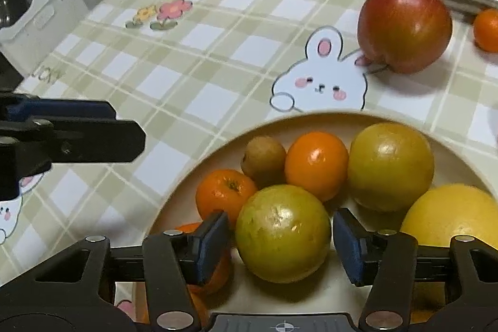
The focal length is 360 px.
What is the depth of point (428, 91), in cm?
23.7
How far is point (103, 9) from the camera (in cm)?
41.4
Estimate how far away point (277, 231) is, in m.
0.133
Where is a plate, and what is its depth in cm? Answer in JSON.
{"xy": [327, 291], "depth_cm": 17.3}
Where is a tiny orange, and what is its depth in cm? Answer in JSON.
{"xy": [316, 158], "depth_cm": 18.3}
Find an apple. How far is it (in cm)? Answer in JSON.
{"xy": [404, 23], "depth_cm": 21.3}
